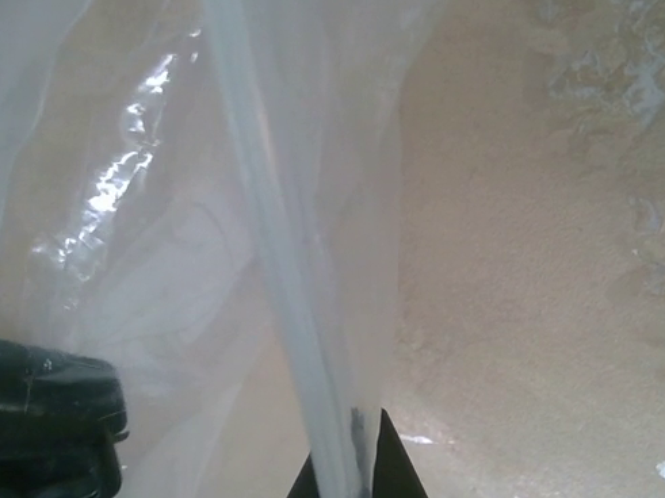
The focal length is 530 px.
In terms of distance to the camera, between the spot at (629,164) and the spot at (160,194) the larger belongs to the spot at (160,194).
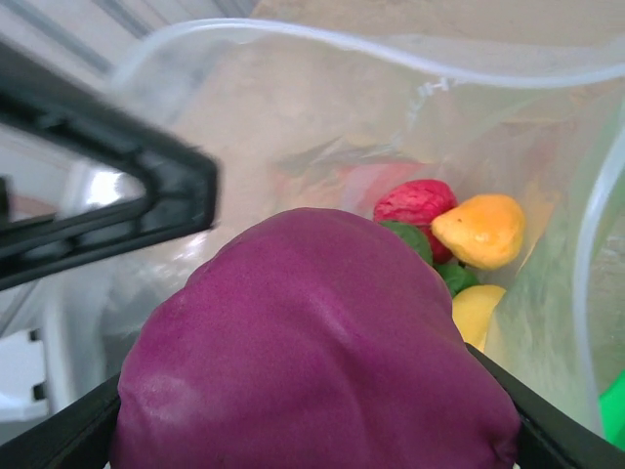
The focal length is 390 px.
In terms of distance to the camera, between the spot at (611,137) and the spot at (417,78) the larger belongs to the spot at (417,78).
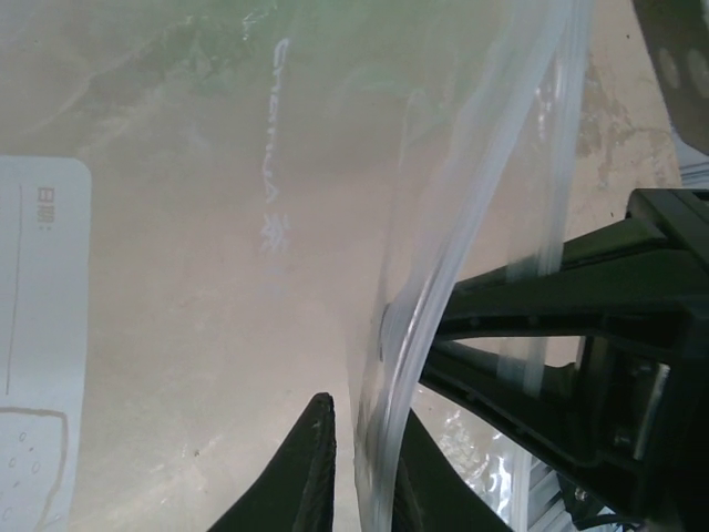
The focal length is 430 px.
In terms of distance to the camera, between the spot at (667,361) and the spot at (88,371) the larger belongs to the spot at (88,371).
